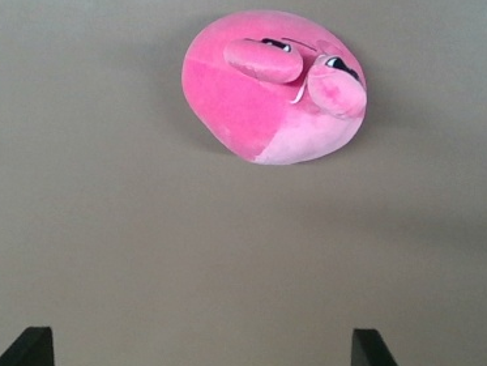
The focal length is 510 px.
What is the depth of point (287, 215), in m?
0.61
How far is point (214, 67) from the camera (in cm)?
45.6
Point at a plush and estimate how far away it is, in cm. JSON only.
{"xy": [276, 86], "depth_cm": 42.5}
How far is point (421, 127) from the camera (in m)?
0.57
